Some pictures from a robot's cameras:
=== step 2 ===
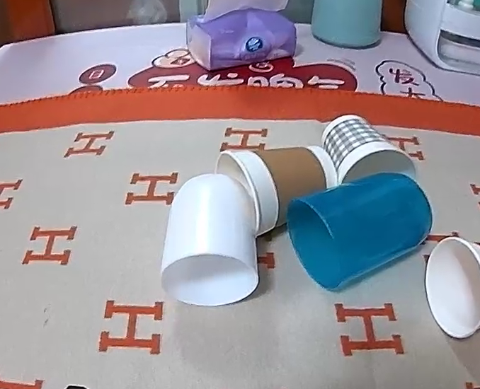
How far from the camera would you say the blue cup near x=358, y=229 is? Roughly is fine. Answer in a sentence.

The depth of the blue cup near x=358, y=229 is 293 millimetres.

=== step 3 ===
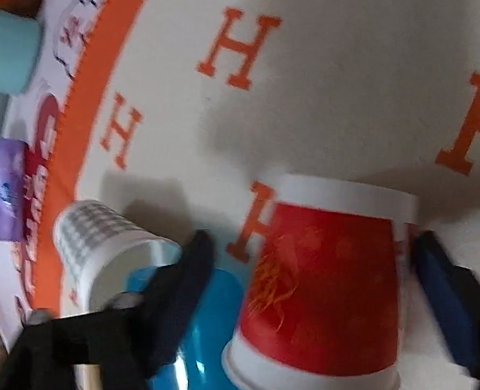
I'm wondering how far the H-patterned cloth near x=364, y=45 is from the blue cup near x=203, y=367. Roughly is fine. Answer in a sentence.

The vector from the blue cup near x=203, y=367 to the H-patterned cloth near x=364, y=45 has a length of 171 millimetres.

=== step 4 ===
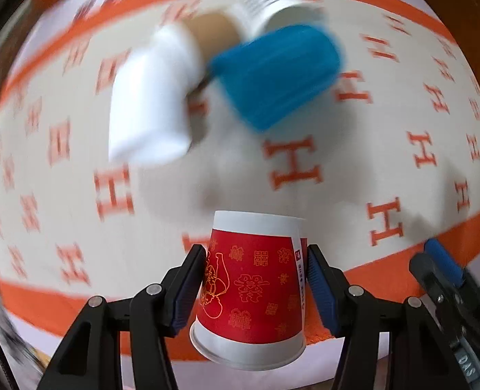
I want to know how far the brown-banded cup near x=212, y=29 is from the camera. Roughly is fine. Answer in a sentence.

Along the camera's viewing axis, the brown-banded cup near x=212, y=29 is 128 millimetres out.

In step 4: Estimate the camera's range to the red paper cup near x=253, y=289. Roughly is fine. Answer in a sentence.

The depth at the red paper cup near x=253, y=289 is 95 millimetres.

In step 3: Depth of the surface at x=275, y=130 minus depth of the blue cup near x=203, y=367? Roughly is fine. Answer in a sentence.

The depth of the surface at x=275, y=130 exceeds that of the blue cup near x=203, y=367 by 23 millimetres.

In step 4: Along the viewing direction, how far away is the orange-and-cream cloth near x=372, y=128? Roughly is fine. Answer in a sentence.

From where the picture was taken, the orange-and-cream cloth near x=372, y=128 is about 177 millimetres away.

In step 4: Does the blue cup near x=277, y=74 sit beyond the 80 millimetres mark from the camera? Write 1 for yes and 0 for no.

1

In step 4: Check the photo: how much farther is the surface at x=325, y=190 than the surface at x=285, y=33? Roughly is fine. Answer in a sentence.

The camera's distance to the surface at x=325, y=190 is greater than its distance to the surface at x=285, y=33 by 52 millimetres.

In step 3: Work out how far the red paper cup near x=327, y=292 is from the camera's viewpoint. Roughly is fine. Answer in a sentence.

The red paper cup near x=327, y=292 lies at roughly 90 millimetres from the camera.

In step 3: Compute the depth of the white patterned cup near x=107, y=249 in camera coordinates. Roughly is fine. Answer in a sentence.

From where the picture was taken, the white patterned cup near x=107, y=249 is about 158 millimetres away.

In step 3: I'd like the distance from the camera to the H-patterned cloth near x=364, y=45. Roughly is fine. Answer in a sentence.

The depth at the H-patterned cloth near x=364, y=45 is 136 millimetres.

